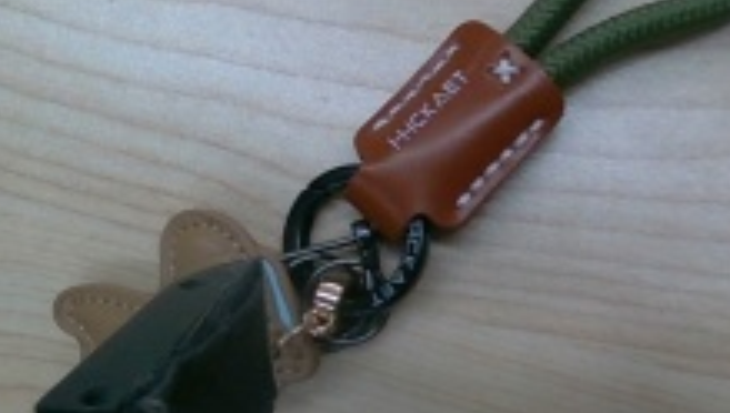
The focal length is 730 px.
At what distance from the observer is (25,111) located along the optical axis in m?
0.152

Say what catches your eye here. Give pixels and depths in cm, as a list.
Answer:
- keychain (455, 124): 12.5 cm

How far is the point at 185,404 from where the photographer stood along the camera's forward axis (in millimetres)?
73

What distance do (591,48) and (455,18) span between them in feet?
0.092

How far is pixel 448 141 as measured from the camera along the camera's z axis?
0.409 feet

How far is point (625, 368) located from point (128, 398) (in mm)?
91

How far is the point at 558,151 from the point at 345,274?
0.150 feet

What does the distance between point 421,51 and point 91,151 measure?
0.066 m

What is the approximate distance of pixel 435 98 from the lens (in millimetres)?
127

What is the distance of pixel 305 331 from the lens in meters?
0.125

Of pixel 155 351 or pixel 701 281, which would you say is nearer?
pixel 155 351

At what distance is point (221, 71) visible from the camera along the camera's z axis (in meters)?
0.147

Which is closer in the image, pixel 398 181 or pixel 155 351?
pixel 155 351

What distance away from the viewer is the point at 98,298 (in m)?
0.136

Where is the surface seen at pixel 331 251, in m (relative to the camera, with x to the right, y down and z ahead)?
(-0.005, 0.008, 0.133)

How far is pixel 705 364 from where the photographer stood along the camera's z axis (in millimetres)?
123

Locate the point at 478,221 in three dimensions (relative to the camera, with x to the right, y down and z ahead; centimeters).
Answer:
(2.1, 0.3, 13.4)
